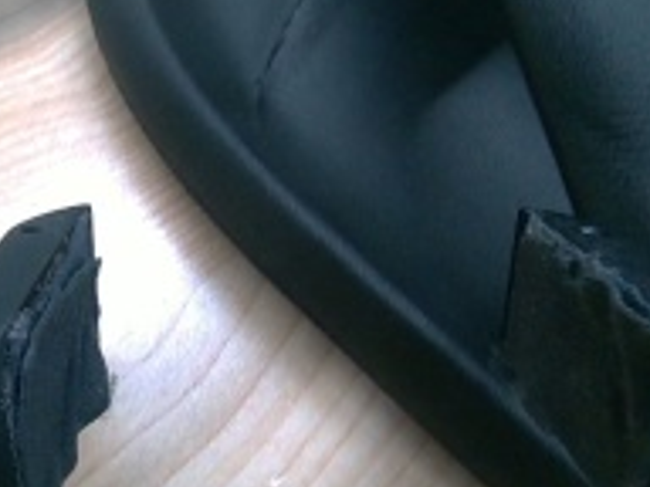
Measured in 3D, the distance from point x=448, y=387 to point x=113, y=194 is 7 centimeters.
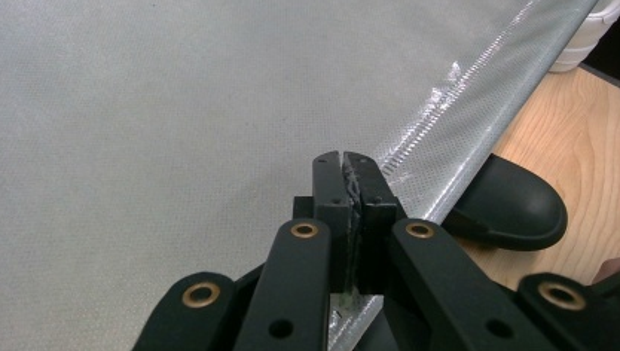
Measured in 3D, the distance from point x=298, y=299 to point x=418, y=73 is 13 centimeters.
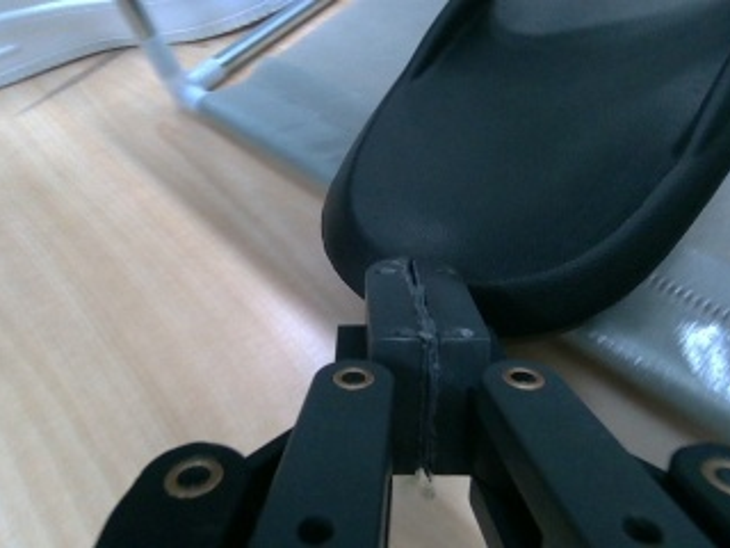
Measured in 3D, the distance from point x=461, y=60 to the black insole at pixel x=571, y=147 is 5 centimeters.
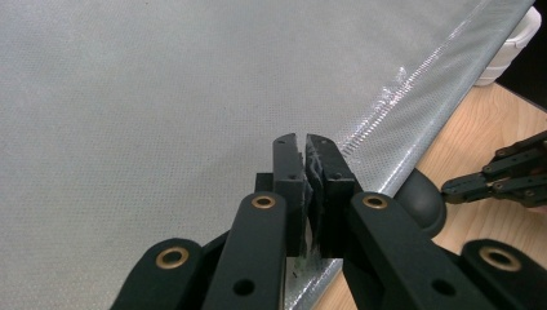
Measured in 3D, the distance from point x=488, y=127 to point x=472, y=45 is 31 centimeters.
